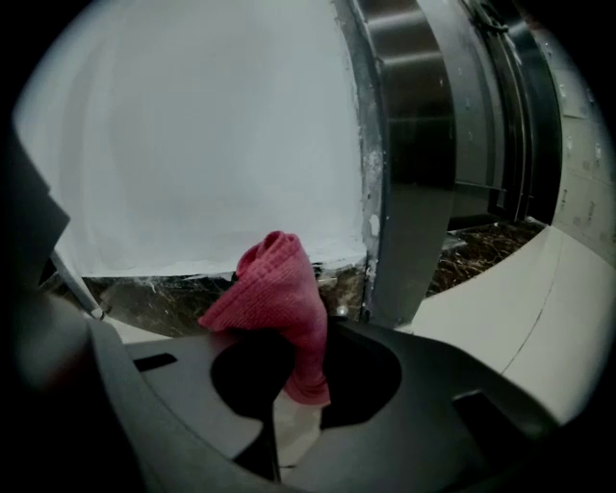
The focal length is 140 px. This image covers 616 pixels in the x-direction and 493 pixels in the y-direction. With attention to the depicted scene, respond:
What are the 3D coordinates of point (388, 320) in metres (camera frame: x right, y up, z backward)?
(0.091, -0.089, -0.143)

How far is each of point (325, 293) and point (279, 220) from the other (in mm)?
76

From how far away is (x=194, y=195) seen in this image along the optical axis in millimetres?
102

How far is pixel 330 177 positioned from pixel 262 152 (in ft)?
0.179

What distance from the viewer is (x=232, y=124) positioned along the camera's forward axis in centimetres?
8.5

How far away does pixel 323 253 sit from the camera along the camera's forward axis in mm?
119

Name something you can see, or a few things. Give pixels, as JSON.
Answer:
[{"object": "baseboard", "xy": [164, 295]}]

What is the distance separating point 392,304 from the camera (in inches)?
5.18

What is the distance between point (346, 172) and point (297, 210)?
48 millimetres

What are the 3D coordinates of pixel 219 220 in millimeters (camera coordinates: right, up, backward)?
(-74, 19, -111)

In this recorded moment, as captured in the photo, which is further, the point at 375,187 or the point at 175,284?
the point at 175,284

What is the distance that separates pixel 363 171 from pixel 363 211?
0.031m

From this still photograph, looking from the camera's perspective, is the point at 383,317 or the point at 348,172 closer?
the point at 348,172

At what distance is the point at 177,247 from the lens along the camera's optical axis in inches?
4.56

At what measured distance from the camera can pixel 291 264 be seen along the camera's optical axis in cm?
8.4

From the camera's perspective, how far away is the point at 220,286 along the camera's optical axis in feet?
0.383

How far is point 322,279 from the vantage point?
12.1cm
